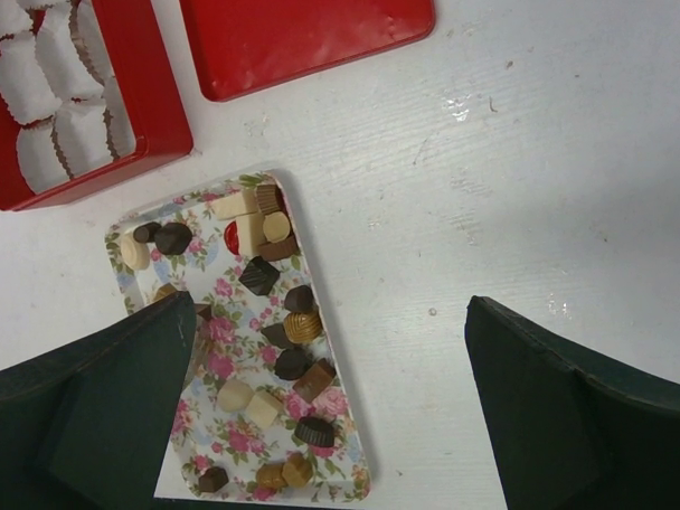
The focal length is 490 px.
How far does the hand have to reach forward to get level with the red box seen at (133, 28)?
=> 30.4 cm
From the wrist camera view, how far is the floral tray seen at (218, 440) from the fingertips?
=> 40.0 cm
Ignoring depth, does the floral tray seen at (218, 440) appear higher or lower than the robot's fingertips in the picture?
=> lower
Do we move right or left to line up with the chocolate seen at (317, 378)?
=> left
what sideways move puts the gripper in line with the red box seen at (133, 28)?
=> 16.4 cm to the left
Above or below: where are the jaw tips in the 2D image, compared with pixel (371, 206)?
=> below
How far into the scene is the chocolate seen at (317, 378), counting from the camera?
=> 40.5 cm
